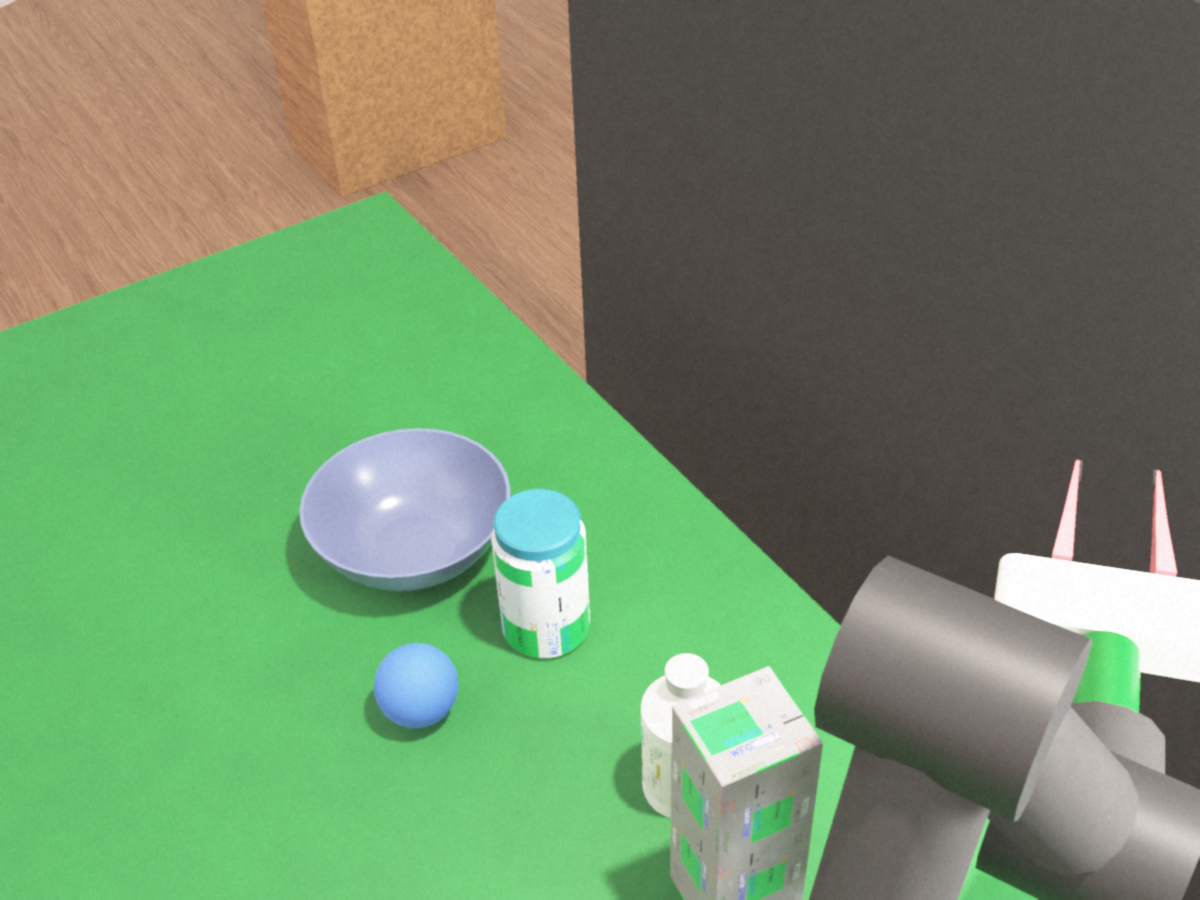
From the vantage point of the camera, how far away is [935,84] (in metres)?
1.239

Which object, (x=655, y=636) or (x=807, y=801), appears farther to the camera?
(x=655, y=636)

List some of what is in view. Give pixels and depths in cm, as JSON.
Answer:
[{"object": "ball", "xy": [416, 685], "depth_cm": 108.7}, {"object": "bowl", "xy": [404, 508], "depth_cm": 130.5}]

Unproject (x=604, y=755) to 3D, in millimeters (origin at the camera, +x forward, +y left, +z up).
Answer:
(1105, -4, -241)

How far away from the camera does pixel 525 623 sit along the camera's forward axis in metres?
1.145

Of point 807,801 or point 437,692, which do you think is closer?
point 807,801

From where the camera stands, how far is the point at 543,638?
45.42 inches

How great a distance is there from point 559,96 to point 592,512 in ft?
8.293

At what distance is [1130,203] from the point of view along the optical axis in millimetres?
1107

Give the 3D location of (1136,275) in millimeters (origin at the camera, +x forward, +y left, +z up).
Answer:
(1132, -434, 141)

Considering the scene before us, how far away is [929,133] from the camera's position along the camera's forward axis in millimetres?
1271

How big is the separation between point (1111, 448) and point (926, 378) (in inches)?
9.13

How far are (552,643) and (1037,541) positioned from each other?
1.713 ft

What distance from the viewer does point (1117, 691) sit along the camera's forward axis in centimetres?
89.0

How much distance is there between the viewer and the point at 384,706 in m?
1.098

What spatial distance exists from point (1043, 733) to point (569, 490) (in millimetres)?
714

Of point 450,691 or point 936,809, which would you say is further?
point 450,691

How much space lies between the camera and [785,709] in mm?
879
